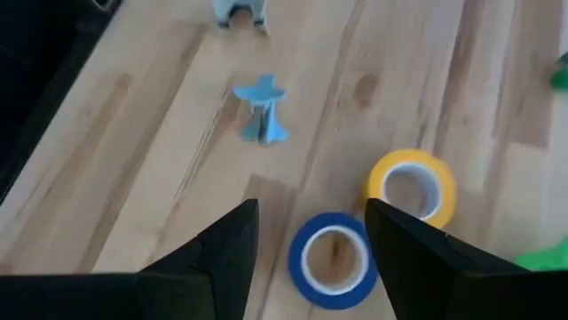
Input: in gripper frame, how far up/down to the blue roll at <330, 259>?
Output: Down by 8.9 centimeters.
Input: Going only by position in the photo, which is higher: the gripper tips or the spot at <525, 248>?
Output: The gripper tips.
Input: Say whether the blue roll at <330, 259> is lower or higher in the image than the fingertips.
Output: Lower.
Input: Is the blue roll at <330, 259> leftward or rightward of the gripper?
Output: Right.
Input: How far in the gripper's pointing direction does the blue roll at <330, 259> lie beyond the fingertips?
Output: About 8.0 centimeters.
